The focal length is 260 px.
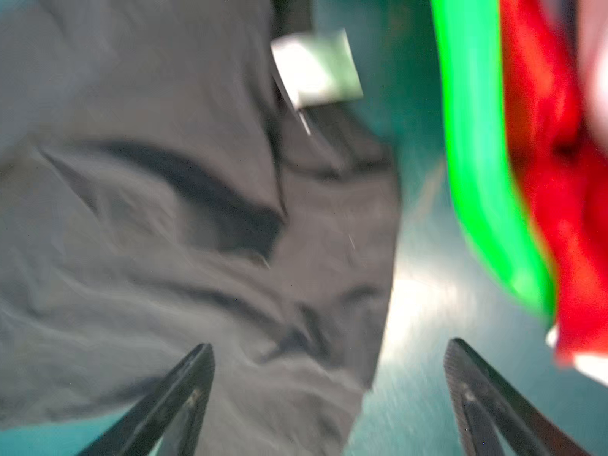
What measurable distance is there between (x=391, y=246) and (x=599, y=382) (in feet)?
0.525

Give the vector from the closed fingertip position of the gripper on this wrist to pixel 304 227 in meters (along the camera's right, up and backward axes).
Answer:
(-0.003, 0.048, -0.093)

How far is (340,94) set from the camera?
161 mm

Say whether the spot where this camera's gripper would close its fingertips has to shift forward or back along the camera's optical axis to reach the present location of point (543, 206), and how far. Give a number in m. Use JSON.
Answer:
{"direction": "back", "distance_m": 0.020}

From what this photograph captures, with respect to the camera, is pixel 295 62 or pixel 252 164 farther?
pixel 252 164

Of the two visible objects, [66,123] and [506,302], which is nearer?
[506,302]

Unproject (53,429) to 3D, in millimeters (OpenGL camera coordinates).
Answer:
(-296, -224, -330)

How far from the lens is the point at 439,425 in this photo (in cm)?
19.9

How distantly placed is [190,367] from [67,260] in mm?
254

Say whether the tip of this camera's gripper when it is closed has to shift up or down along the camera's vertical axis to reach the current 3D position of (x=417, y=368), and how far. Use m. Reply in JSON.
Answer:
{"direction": "down", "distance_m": 0.053}

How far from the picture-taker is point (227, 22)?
169 mm

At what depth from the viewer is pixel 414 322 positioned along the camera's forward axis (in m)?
0.185

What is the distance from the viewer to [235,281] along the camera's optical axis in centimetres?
21.5

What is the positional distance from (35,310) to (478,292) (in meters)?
0.413

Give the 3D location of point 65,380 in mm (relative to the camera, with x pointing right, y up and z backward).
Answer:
(-258, -154, -300)

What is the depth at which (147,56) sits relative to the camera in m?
0.188

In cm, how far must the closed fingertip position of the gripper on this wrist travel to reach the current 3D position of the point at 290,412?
17.5

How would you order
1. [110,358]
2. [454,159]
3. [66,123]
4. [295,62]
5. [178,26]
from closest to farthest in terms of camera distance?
[454,159]
[295,62]
[178,26]
[66,123]
[110,358]

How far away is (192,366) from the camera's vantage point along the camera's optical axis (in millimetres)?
83

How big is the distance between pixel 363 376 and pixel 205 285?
0.485 feet

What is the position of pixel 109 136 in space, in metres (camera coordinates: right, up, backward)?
(-0.151, 0.068, -0.207)

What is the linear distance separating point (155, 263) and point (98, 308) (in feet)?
0.287

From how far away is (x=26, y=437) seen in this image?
0.349 m

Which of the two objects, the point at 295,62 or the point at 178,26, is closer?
the point at 295,62

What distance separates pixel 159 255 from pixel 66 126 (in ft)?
0.397

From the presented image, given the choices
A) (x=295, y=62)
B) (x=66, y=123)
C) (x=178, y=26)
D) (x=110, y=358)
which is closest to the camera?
(x=295, y=62)

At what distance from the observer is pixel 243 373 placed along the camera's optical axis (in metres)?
0.237
